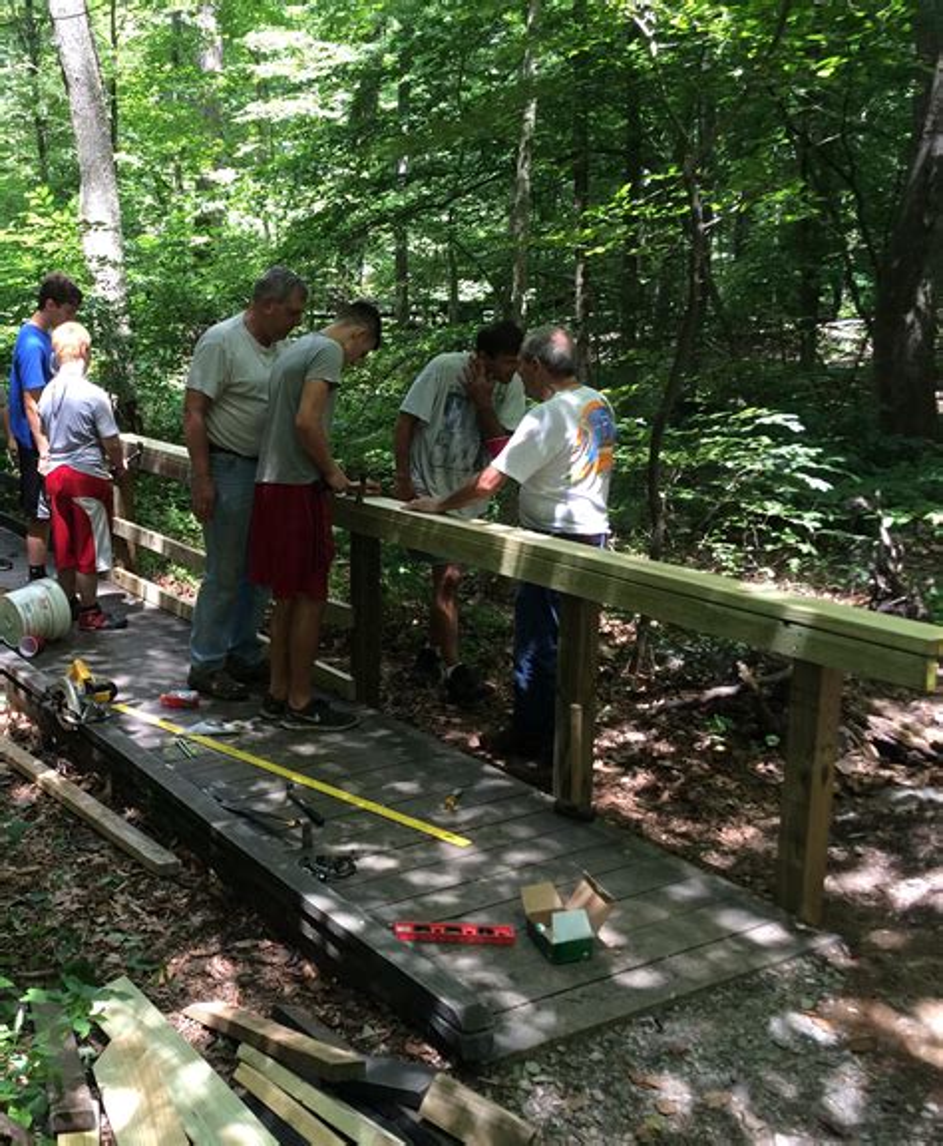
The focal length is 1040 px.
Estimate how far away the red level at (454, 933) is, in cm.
318.0
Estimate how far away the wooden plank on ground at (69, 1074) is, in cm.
255.5
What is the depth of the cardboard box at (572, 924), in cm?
317.6
